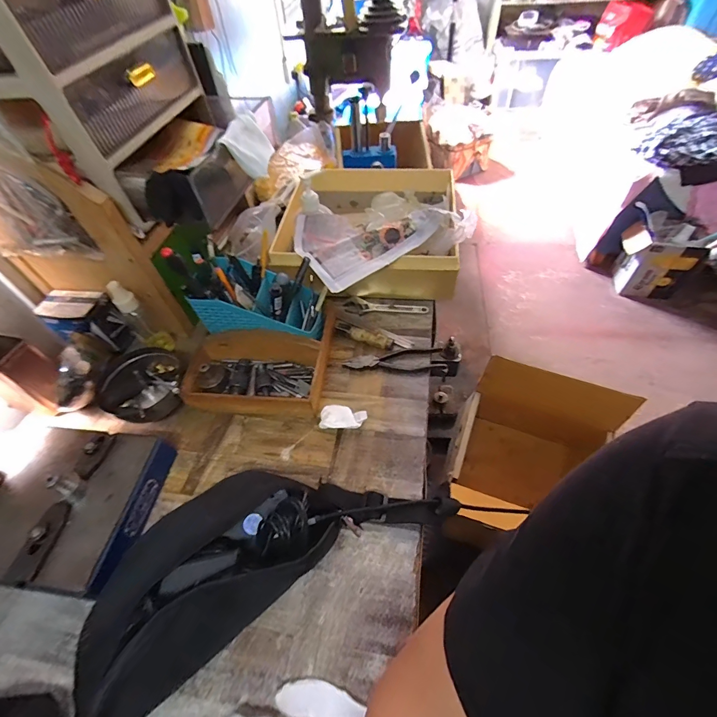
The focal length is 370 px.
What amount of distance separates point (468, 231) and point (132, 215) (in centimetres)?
47.6

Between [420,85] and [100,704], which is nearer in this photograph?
[100,704]

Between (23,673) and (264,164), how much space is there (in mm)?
632

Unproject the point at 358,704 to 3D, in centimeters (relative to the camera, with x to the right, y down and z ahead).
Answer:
(0.0, 31.7, 33.8)

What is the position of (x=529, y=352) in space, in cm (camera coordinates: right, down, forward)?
(70.4, -2.5, 152.3)

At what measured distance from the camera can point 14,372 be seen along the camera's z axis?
48.9 centimetres

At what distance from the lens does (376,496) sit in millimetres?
451

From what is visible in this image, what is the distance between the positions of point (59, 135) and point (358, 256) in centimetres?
38.0

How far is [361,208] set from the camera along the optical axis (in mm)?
825

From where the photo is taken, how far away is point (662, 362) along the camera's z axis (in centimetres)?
143.2

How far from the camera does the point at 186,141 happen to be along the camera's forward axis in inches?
22.66

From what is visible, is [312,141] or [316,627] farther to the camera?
[312,141]

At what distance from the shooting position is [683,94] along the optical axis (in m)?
1.59

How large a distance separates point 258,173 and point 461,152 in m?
2.00

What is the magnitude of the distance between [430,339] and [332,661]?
0.44 meters

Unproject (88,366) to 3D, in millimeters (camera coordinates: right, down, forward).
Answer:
(-375, 11, 514)

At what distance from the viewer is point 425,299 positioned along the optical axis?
65.0 cm

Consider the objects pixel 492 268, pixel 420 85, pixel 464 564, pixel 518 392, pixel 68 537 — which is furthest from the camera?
pixel 420 85

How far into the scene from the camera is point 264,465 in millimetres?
489

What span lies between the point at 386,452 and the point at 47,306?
545 millimetres

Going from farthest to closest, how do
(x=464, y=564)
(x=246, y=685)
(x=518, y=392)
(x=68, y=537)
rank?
(x=464, y=564), (x=518, y=392), (x=68, y=537), (x=246, y=685)

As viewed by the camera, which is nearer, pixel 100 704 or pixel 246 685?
pixel 100 704

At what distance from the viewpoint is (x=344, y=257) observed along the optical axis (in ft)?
1.88
